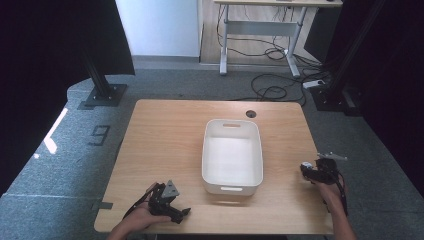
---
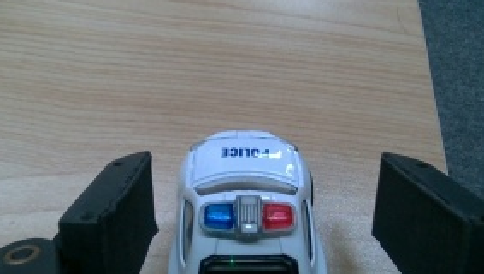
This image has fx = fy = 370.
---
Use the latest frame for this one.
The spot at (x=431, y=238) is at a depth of 0.07 meters.
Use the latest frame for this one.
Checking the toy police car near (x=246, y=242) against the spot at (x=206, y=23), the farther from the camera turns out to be the spot at (x=206, y=23).
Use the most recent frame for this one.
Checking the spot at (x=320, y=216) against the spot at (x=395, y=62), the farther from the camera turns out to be the spot at (x=395, y=62).
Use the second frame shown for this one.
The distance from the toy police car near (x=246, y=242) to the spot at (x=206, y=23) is 0.11 meters.
